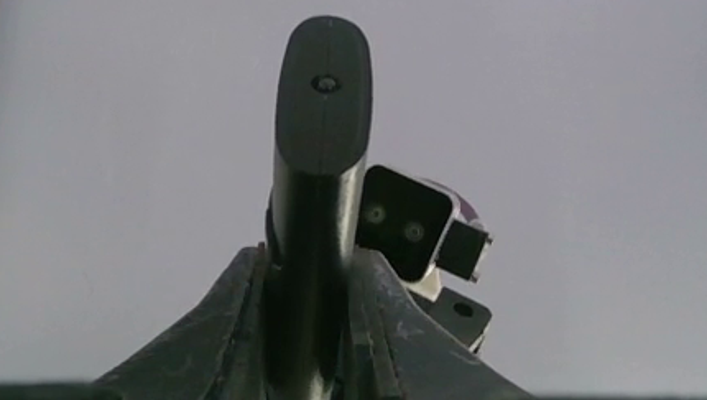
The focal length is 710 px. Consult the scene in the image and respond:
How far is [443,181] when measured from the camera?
0.83 meters

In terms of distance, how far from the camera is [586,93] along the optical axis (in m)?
0.85

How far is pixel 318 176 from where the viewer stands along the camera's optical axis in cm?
9.9

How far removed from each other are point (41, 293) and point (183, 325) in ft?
2.53

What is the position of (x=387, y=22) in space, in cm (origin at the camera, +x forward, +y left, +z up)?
(81.0, -3.8, 20.5)

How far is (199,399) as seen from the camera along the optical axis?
0.227 feet

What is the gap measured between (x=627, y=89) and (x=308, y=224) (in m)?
0.83

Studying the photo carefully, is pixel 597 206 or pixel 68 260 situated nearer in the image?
pixel 68 260

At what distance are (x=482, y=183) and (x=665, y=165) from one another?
0.748ft

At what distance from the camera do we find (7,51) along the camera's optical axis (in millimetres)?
753

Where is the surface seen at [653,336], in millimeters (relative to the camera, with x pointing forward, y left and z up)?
(891, -369, -168)

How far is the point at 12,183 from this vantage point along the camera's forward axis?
769mm

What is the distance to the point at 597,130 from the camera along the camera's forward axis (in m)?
0.85

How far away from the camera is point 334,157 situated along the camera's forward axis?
0.10 meters

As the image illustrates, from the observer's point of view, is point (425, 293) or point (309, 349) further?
point (425, 293)

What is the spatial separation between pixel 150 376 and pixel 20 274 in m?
0.79

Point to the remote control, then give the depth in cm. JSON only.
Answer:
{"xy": [321, 147], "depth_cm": 10.1}

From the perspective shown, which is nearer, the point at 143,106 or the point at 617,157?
the point at 143,106
